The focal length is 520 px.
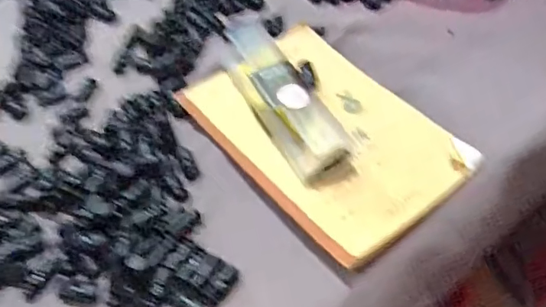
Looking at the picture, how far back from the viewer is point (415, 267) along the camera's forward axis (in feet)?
1.26

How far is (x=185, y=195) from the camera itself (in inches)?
15.47

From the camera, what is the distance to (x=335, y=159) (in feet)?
1.26

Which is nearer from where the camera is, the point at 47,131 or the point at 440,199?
the point at 440,199

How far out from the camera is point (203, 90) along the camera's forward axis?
0.45 metres

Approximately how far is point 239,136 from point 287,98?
2.09 inches

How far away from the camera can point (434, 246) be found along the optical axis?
39.2 cm

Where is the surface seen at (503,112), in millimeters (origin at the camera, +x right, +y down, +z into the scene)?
(202, -36, 458)

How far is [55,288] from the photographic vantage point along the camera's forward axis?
34.9 cm

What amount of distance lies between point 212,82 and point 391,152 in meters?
0.17

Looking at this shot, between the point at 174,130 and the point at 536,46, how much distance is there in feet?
1.10

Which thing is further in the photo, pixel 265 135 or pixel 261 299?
pixel 265 135

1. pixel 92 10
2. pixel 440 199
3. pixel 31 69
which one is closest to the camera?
pixel 440 199

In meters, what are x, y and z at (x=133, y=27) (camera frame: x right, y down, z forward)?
(-0.136, -0.123, 0.510)

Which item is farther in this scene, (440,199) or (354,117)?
(354,117)

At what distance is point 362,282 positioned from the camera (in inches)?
13.83

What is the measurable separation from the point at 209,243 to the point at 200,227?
0.051 feet

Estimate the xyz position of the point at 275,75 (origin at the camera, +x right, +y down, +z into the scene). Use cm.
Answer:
(0.2, -6.2, 41.3)

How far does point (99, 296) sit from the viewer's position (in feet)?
1.13

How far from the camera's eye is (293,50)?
474 millimetres

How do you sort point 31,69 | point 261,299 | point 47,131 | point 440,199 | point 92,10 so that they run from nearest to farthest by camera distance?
point 261,299 < point 440,199 < point 47,131 < point 31,69 < point 92,10

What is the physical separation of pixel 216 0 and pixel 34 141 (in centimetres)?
23.0

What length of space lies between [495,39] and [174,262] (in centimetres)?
35.3
